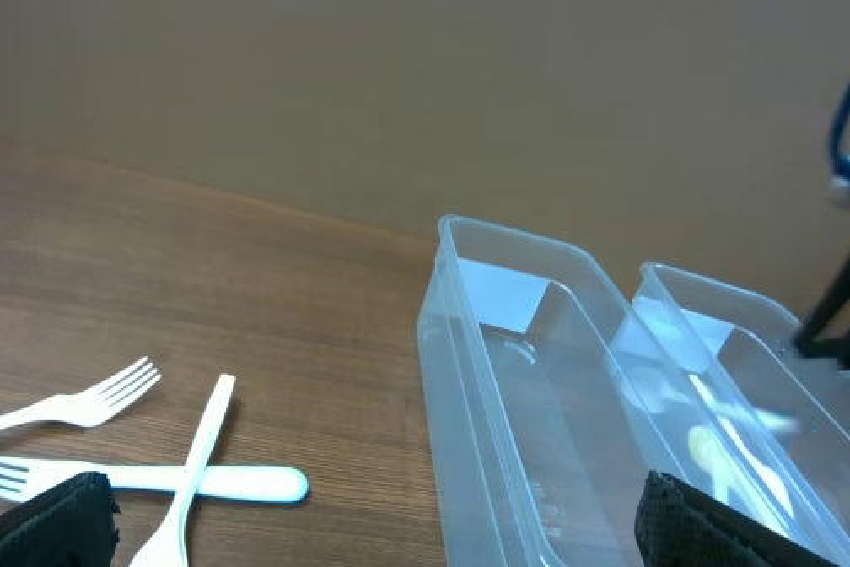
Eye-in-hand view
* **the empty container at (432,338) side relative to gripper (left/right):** Right
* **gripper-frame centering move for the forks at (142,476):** 11.9 cm left, then 12.5 cm down
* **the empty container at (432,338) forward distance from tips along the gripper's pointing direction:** 28.4 cm
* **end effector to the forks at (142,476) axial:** 13.6 cm
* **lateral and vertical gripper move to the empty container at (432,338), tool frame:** 3.9 cm right, then 12.9 cm down
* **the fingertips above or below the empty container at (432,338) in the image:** Below
